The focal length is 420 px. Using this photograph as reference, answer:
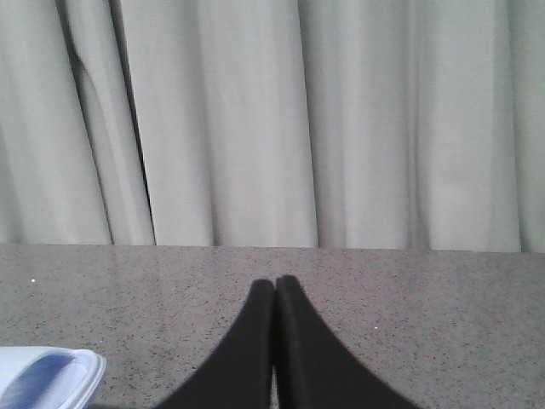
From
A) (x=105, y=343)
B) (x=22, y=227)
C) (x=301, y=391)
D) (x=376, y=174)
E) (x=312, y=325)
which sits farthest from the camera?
(x=22, y=227)

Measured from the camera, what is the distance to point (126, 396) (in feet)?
1.209

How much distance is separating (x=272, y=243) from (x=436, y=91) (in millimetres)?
324

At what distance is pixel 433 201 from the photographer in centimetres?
61.9

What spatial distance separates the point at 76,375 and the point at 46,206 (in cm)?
50.3

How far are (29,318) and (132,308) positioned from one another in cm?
11.8

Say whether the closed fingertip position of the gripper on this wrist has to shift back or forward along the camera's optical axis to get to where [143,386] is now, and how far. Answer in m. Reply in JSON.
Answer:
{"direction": "forward", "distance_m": 0.263}

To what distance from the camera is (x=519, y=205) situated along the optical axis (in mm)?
604

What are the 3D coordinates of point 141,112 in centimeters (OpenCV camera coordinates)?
(-19.6, -12.1, 61.3)

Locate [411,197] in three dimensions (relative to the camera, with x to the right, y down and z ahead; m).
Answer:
(0.204, 0.002, 0.627)

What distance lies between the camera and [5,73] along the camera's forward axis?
649 millimetres

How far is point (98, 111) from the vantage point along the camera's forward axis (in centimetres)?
64.4

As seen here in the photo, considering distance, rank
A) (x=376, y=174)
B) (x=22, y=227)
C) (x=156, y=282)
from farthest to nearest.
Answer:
(x=22, y=227) > (x=376, y=174) > (x=156, y=282)

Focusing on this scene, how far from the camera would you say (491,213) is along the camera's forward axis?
0.598 metres

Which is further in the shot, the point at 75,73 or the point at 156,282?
the point at 75,73

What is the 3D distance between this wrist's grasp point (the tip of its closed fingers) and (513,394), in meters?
0.337

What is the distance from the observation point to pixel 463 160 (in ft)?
1.926

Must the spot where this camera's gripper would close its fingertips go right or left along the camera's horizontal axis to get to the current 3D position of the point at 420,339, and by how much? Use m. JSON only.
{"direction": "right", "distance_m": 0.146}

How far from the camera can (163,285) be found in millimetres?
553

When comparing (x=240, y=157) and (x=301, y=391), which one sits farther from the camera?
(x=240, y=157)

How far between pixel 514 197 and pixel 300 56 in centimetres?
36.1

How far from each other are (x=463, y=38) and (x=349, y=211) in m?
0.277

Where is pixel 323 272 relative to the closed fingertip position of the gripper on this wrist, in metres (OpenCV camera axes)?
(0.064, 0.073, 0.453)

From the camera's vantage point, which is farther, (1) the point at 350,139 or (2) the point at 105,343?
(1) the point at 350,139

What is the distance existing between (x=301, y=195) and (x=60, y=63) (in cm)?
40.6

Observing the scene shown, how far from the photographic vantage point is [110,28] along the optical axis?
599mm

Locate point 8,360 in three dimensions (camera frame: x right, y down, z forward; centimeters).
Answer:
(-17.9, 11.0, 28.1)
